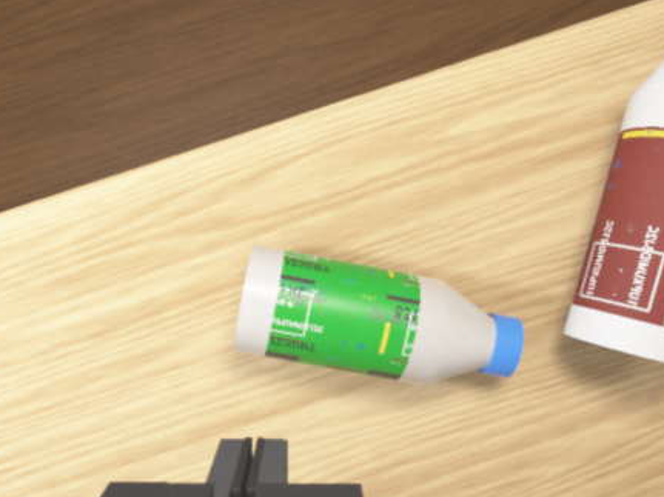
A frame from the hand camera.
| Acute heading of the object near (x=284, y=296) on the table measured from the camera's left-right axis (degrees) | 11 |
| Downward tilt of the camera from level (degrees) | 85 |
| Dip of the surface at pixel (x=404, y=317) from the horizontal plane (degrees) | 15 |
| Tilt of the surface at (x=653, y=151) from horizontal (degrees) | 53 |
